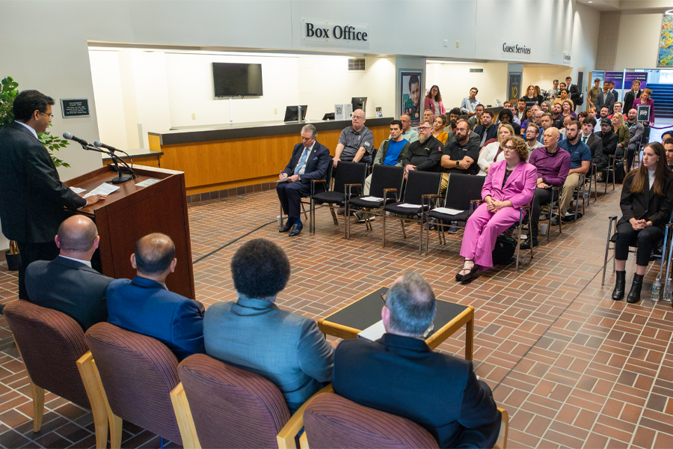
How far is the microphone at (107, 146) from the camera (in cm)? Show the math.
Edge pixels: (93, 142), (115, 151)
Real span across the line of sight ≈ 16.4 cm
Apparent span = √((115 - 93)² + (151 - 142)²) = 24 px
Focal length ≈ 520 px
Depth = focal length · real span / apparent span = 520 · 16.4 / 24 = 355.3 cm
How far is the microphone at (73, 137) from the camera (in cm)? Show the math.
Edge pixels: (62, 134), (88, 144)
Real span across the line of sight ≈ 18.7 cm
Apparent span = √((88 - 62)² + (144 - 134)²) = 28 px
Depth = focal length · real span / apparent span = 520 · 18.7 / 28 = 347.3 cm
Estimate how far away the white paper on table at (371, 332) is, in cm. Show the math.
Edge pixels: (358, 337), (383, 322)
Real span across the line of sight ≈ 15.0 cm
Apparent span = √((383 - 358)² + (337 - 322)²) = 29 px
Depth = focal length · real span / apparent span = 520 · 15.0 / 29 = 269.0 cm
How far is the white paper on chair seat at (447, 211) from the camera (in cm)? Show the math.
Edge pixels: (432, 209), (463, 211)
Real span across the line of sight ≈ 34.6 cm
Apparent span = √((463 - 432)² + (211 - 209)²) = 31 px
Depth = focal length · real span / apparent span = 520 · 34.6 / 31 = 580.4 cm
